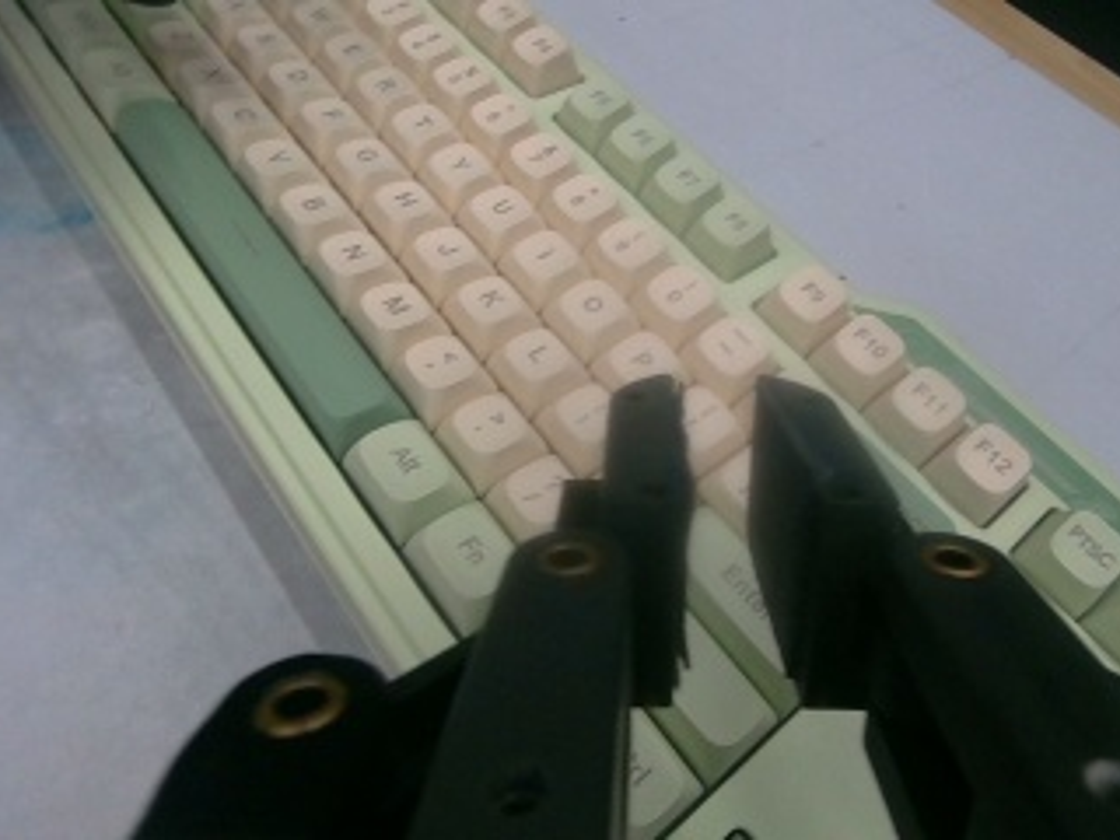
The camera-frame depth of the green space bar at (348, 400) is 15.6 centimetres.
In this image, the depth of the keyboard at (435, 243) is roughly 18.2 centimetres.
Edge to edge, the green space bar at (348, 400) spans 1.6 centimetres.
